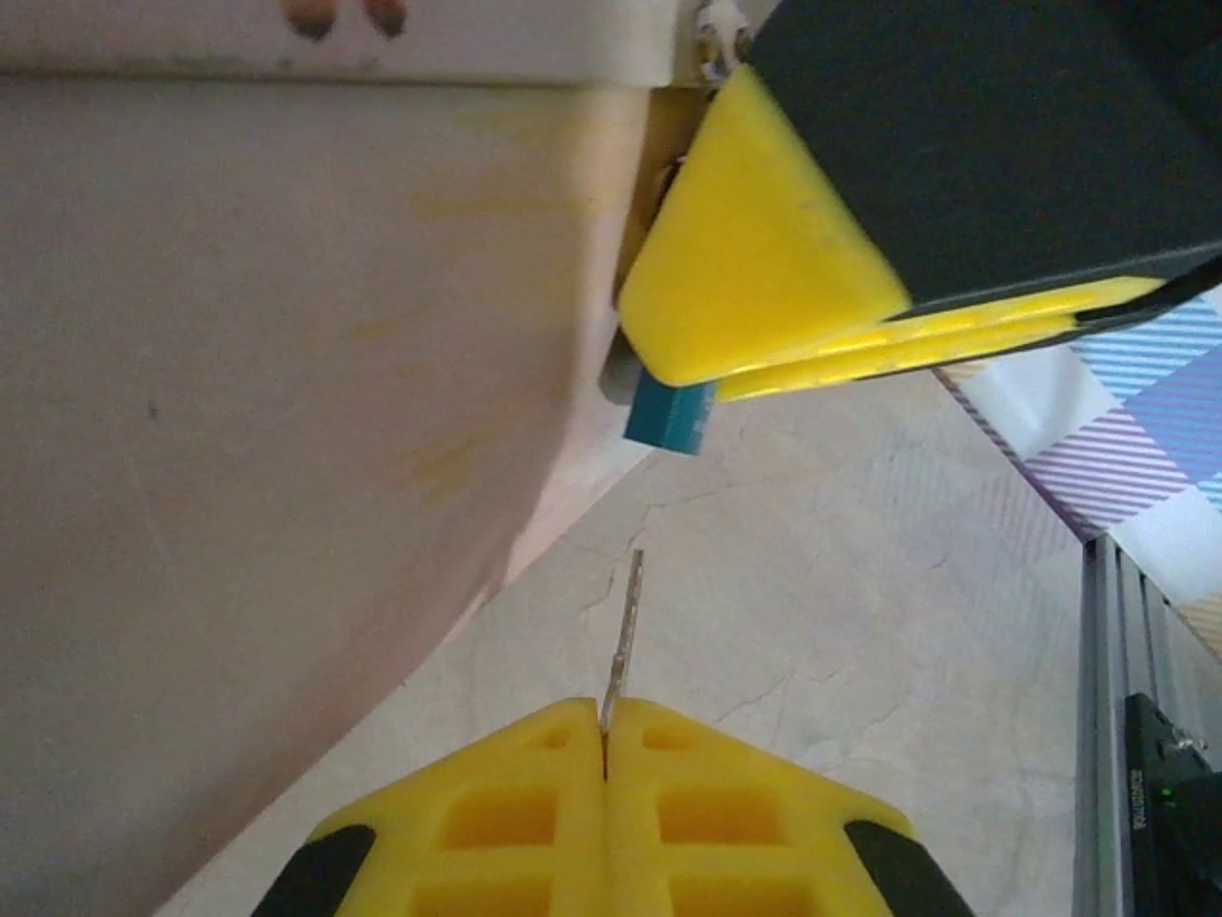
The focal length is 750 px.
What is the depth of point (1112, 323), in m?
0.12
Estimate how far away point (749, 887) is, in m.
0.06
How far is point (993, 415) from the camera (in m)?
0.67
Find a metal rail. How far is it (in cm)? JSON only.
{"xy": [1106, 726], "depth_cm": 43.1}
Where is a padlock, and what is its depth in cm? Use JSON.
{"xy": [671, 411], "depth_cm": 11.0}
